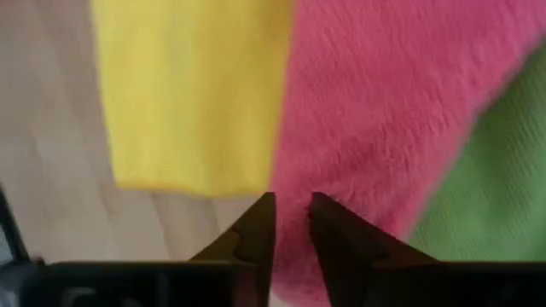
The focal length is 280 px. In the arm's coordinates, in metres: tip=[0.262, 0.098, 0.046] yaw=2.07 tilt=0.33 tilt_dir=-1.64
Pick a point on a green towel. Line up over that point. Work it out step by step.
Green towel: pixel (482, 224)
Going straight down, the gripper lands at: (297, 203)
Error right in the picture ~ 0.084 m
Error up in the picture ~ -0.020 m
Picture right, in the arm's axes = (cos(yaw), sin(yaw)) = (cos(2.07), sin(2.07)) = (-0.479, 0.878)
Picture up, in the arm's axes = (-sin(yaw), cos(yaw)) = (-0.878, -0.479)
Move = error right * picture right + error up * picture up = 0.084 * (-0.479, 0.878) + (-0.020) * (-0.878, -0.479) = (-0.023, 0.083) m
Goal = tip + move = (0.262, 0.098) + (-0.023, 0.083) = (0.239, 0.181) m
Length of the move = sqrt((-0.023)**2 + 0.083**2) = 0.086 m
Already lined up (within 0.02 m)? 0.086 >= 0.02, so no
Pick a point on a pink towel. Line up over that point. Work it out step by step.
Pink towel: pixel (403, 64)
Going straight down, the gripper lands at: (297, 203)
Error right in the picture ~ 0.037 m
Error up in the picture ~ 0.054 m
Picture right, in the arm's axes = (cos(yaw), sin(yaw)) = (cos(2.07), sin(2.07)) = (-0.479, 0.878)
Picture up, in the arm's axes = (-sin(yaw), cos(yaw)) = (-0.878, -0.479)
Move = error right * picture right + error up * picture up = 0.037 * (-0.479, 0.878) + 0.054 * (-0.878, -0.479) = (-0.065, 0.007) m
Goal = tip + move = (0.262, 0.098) + (-0.065, 0.007) = (0.197, 0.105) m
Length of the move = sqrt((-0.065)**2 + 0.007**2) = 0.065 m
Already lined up (within 0.02 m)? 0.065 >= 0.02, so no
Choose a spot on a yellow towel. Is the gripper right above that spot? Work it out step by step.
Yellow towel: pixel (192, 54)
Going straight down, the gripper lands at: (297, 203)
Error right in the picture ~ -0.071 m
Error up in the picture ~ 0.067 m
Picture right, in the arm's axes = (cos(yaw), sin(yaw)) = (cos(2.07), sin(2.07)) = (-0.479, 0.878)
Picture up, in the arm's axes = (-sin(yaw), cos(yaw)) = (-0.878, -0.479)
Move = error right * picture right + error up * picture up = -0.071 * (-0.479, 0.878) + 0.067 * (-0.878, -0.479) = (-0.025, -0.094) m
Goal = tip + move = (0.262, 0.098) + (-0.025, -0.094) = (0.237, 0.004) m
Length of the move = sqrt((-0.025)**2 + (-0.094)**2) = 0.097 m
Lined up (within 0.02 m)? 0.097 >= 0.02, so no
